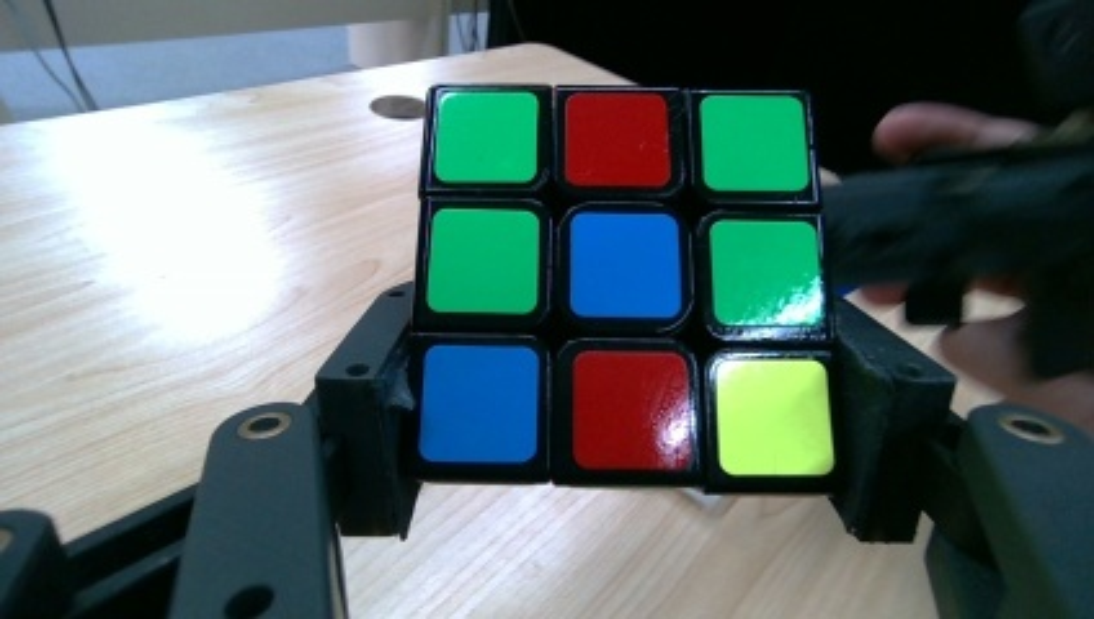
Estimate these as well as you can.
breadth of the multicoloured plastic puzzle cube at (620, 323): 6.1 cm
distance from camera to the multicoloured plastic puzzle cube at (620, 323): 8.0 cm
